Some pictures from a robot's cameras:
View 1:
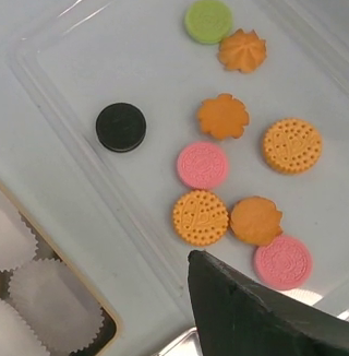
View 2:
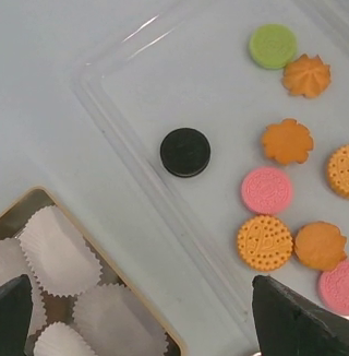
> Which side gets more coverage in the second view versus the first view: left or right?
left
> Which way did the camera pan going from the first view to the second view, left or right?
left
